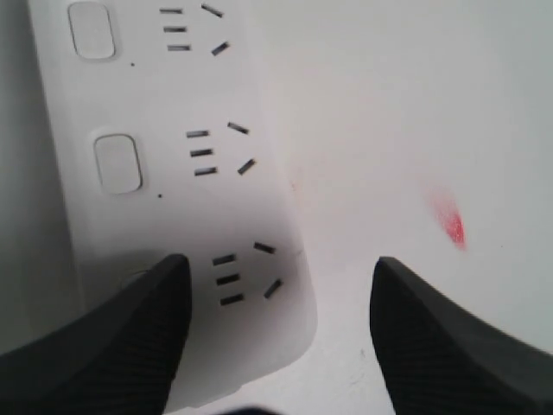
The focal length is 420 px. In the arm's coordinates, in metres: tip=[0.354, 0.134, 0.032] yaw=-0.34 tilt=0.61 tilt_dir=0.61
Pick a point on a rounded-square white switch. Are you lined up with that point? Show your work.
Rounded-square white switch: at (116, 150)
Going straight down, the gripper lands at: (259, 301)
Error right in the picture ≈ -0.045 m
Error up in the picture ≈ 0.044 m
Picture right, in the arm's axes = (cos(yaw), sin(yaw)) = (cos(-0.34), sin(-0.34)) = (0.943, -0.333)
Picture up, in the arm's axes = (-sin(yaw), cos(yaw)) = (0.333, 0.943)
Move = error right · picture right + error up · picture up = -0.045 · (0.943, -0.333) + 0.044 · (0.333, 0.943) = (-0.028, 0.056) m
New position = tip + move = (0.354, 0.134) + (-0.028, 0.056) = (0.326, 0.190) m
Distance to move = √((-0.028)² + 0.056²) = 0.063 m
Lined up (within 0.02 m)? 0.063 ≥ 0.02, so no
